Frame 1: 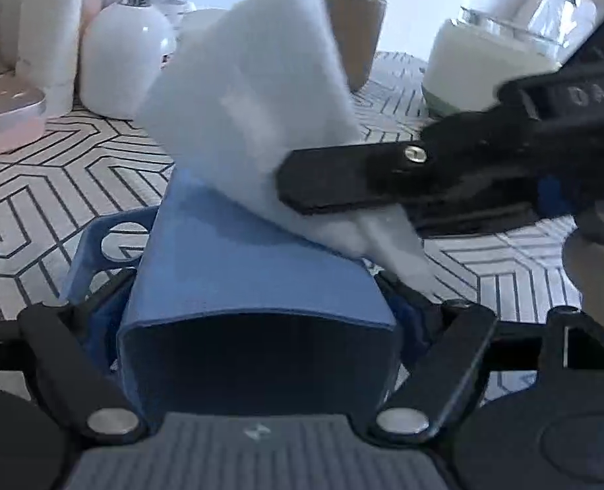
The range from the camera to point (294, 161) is 13.3 cm.
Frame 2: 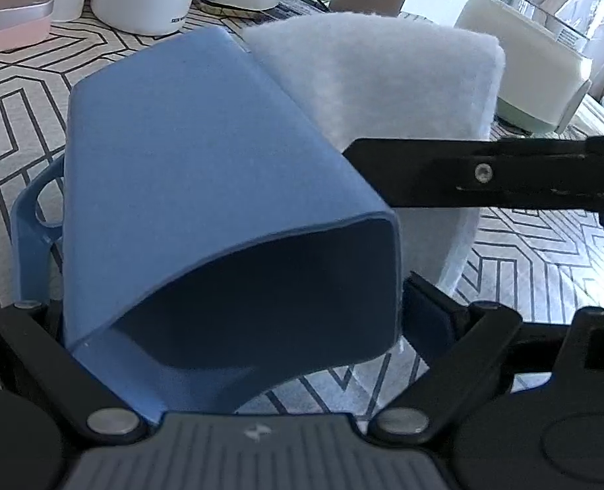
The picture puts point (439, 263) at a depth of 14.4 cm.
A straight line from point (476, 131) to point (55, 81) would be 21.5 cm long.
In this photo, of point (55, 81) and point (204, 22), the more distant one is point (204, 22).
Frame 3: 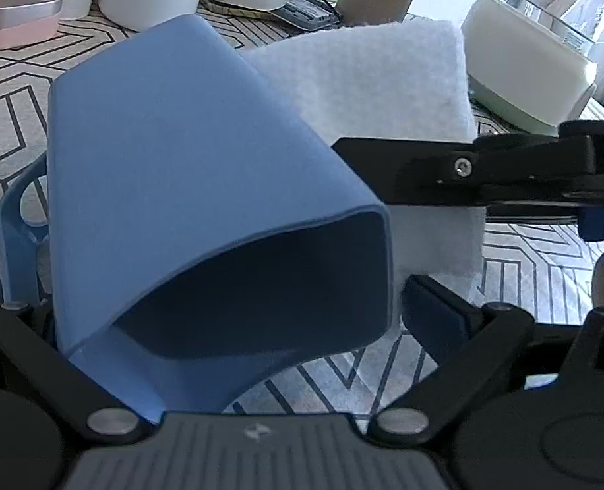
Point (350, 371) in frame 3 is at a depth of 17.9 cm.
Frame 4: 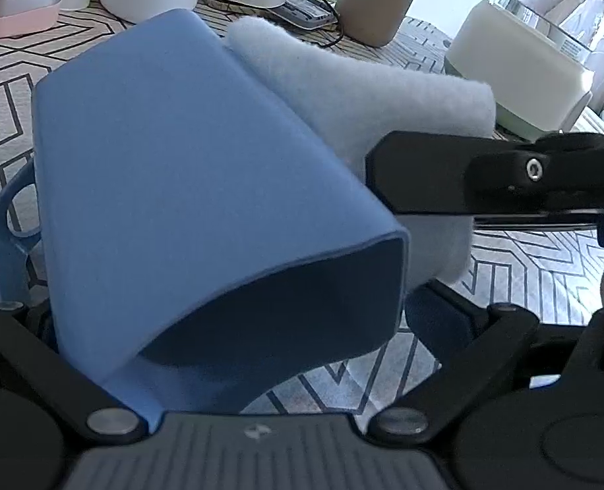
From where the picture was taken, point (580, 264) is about 34.6 cm away.
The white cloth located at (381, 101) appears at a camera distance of 11.3 cm.
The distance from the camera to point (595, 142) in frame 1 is 12.9 cm.
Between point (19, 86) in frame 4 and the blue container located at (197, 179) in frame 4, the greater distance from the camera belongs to point (19, 86) in frame 4.
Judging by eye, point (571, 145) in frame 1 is 12.7 cm from the camera.
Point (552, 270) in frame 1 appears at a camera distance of 31.1 cm.
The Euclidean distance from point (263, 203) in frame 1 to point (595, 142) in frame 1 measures 10.2 cm.
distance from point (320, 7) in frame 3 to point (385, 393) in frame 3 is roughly 41.8 cm
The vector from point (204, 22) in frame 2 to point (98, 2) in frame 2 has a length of 10.5 cm.
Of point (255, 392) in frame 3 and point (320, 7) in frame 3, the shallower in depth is point (255, 392) in frame 3.
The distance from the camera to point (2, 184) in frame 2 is 17.1 cm.
